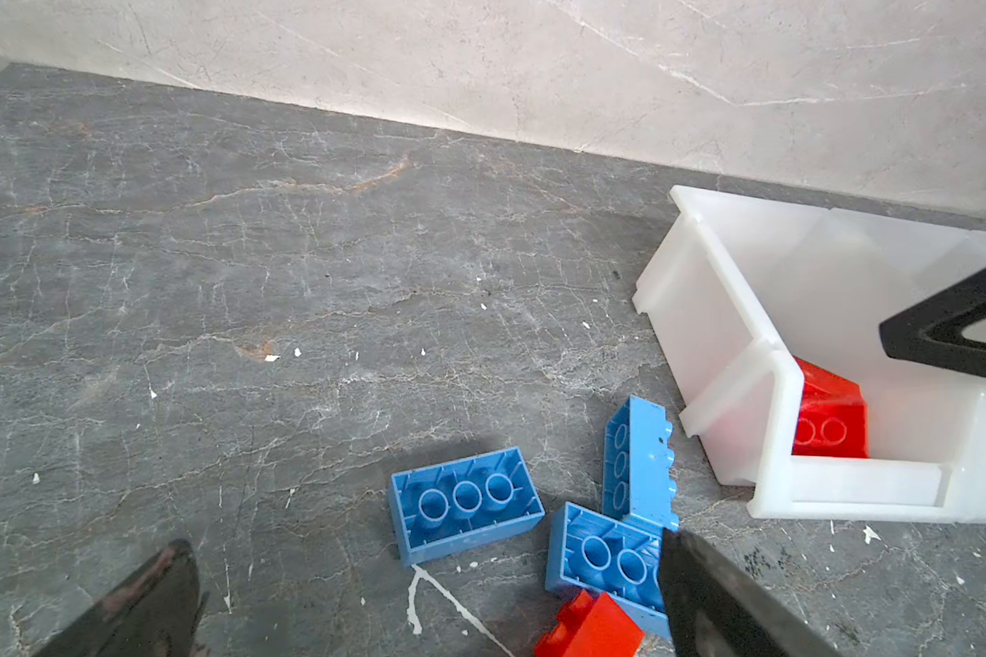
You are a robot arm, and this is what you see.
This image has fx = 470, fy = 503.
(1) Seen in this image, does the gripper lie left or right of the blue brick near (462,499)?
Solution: left
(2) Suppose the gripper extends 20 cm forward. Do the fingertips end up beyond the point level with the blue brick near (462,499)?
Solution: Yes
